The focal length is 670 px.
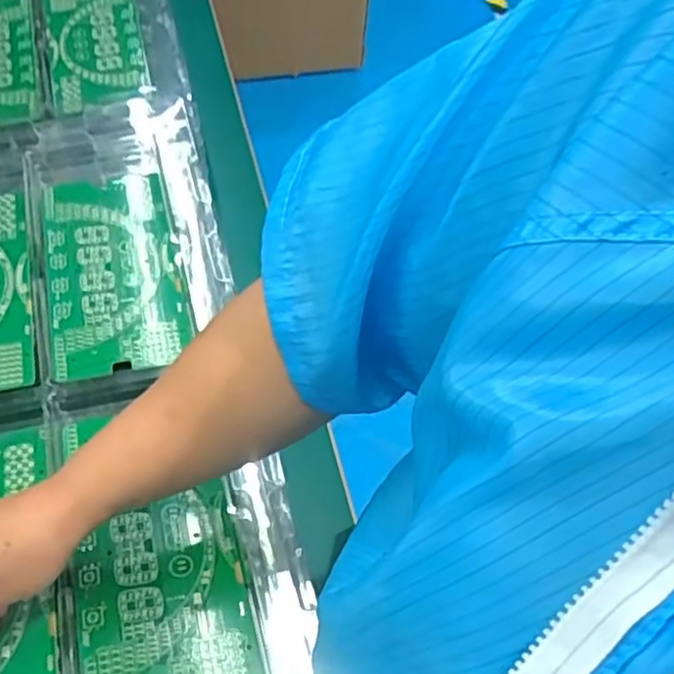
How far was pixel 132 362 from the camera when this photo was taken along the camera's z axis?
542mm

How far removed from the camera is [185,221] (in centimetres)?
63.6

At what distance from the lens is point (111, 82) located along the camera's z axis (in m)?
0.827

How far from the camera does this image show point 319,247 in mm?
338

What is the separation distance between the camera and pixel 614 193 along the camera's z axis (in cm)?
19.9

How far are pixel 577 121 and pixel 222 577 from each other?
34.1 centimetres

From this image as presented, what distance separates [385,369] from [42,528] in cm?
20.9

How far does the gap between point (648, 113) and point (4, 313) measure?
52.2 centimetres

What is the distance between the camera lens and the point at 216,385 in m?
0.364

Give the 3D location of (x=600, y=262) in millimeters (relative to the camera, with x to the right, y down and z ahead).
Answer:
(71, -17, 200)

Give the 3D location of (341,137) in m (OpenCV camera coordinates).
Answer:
(-0.001, -0.085, 0.342)

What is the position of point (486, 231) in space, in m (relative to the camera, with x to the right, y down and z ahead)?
(0.053, -0.034, 0.268)

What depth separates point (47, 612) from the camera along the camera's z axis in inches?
16.06

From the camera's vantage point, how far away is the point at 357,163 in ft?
1.090

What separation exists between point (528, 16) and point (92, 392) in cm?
39.9

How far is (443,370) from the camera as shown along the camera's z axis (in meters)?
0.228
